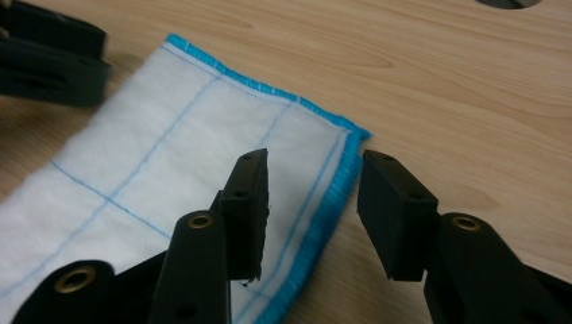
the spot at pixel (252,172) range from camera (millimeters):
83
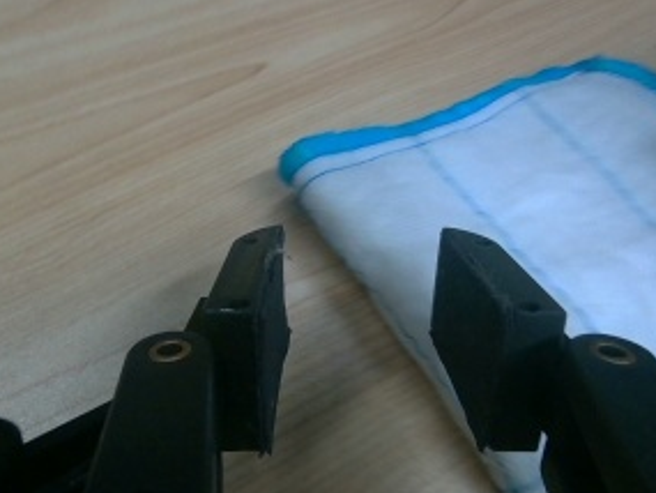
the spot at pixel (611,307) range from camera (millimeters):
134
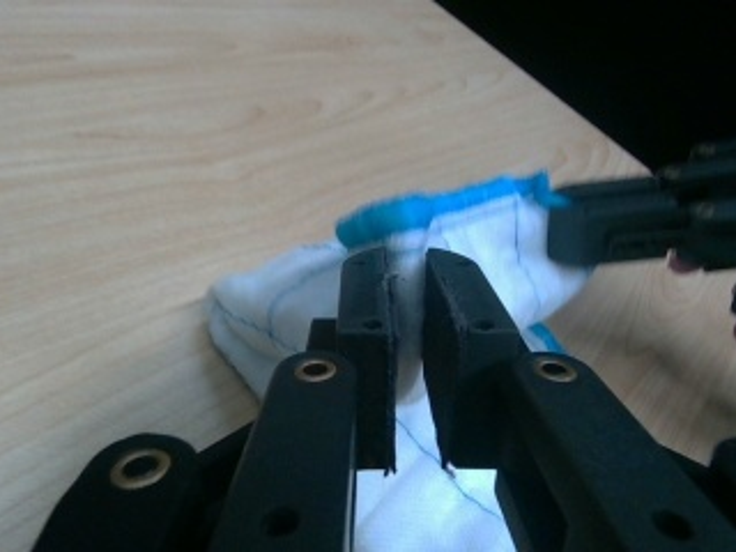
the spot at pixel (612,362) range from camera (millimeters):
250
